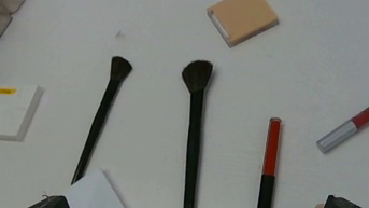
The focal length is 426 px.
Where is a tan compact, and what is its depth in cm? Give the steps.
Pixel: (242, 15)
Edge pixels: (217, 28), (268, 3)
Span in the image = sqrt((268 - 217)**2 + (28 - 3)**2) = 57 px
Real span ~ 6.9 cm
Depth = focal length * real span / span in the image = 426 * 6.9 / 57 = 51.6 cm
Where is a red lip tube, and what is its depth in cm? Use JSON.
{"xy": [269, 164], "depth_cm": 41.4}
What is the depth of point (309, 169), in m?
0.41
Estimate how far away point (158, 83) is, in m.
0.51
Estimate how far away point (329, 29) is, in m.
0.48
